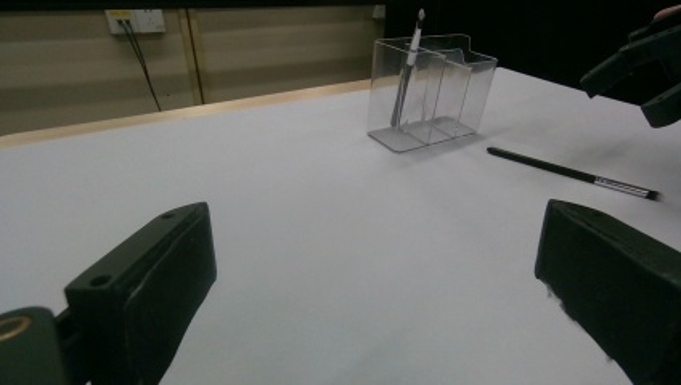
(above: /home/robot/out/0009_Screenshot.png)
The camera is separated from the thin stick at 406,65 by 31cm.
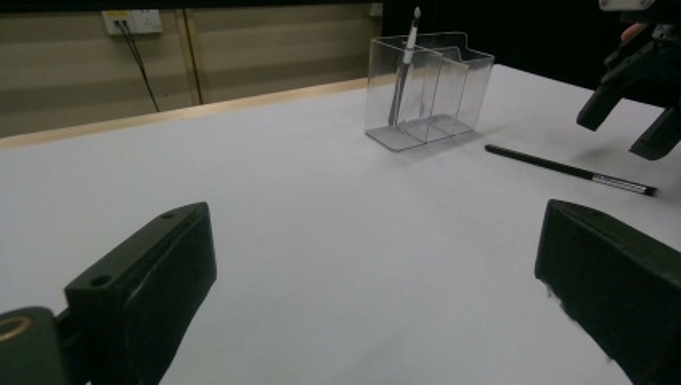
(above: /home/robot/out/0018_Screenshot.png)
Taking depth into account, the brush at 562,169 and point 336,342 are 29cm apart.
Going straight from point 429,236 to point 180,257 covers 20cm.
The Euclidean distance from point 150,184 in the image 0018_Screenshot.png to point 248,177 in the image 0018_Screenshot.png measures 8cm.
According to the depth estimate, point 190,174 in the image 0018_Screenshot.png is 31cm from the camera.
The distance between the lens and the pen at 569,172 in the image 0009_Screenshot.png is 34cm.
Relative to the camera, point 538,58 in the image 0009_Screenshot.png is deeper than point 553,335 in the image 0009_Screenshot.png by 89cm.
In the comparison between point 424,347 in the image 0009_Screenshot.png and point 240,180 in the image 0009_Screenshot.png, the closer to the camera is point 424,347 in the image 0009_Screenshot.png.
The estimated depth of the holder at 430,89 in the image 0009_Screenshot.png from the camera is 34cm.
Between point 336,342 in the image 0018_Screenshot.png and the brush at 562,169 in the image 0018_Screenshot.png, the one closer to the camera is point 336,342 in the image 0018_Screenshot.png.
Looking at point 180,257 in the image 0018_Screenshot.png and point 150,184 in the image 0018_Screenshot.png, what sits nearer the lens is point 180,257 in the image 0018_Screenshot.png.
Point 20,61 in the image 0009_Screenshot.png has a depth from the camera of 106cm.
